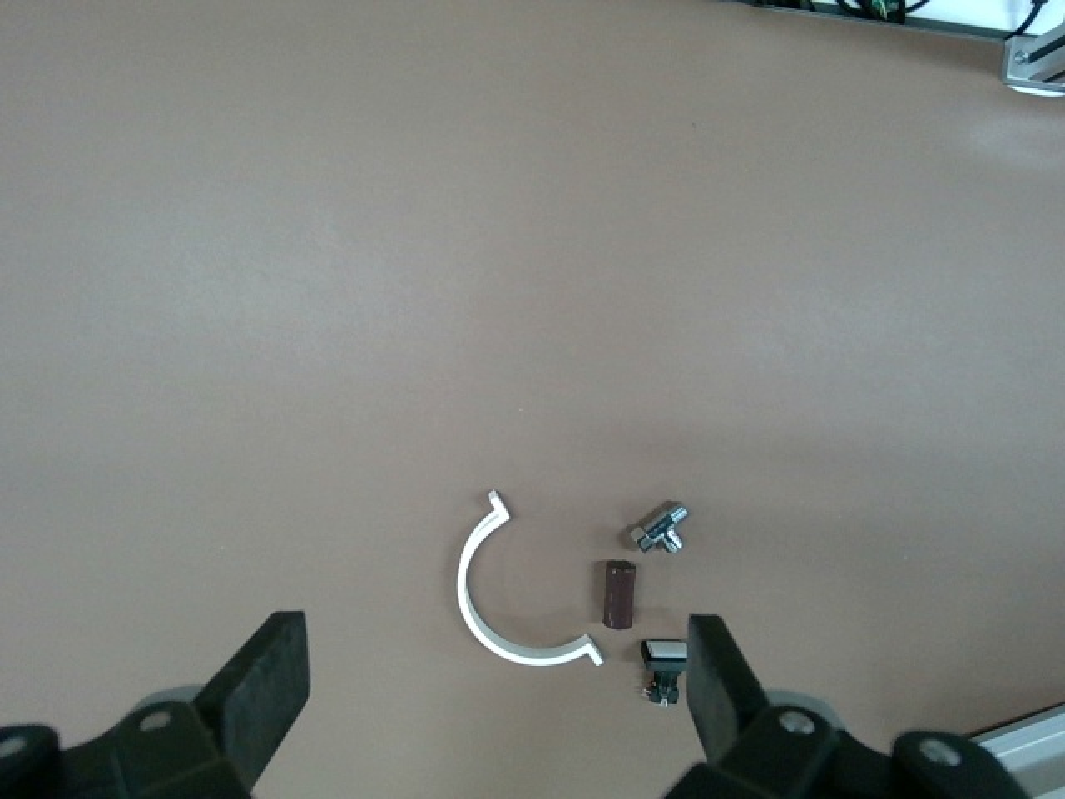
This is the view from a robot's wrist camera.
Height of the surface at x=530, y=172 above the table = 0mm
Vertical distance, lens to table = 626mm
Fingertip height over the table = 466mm
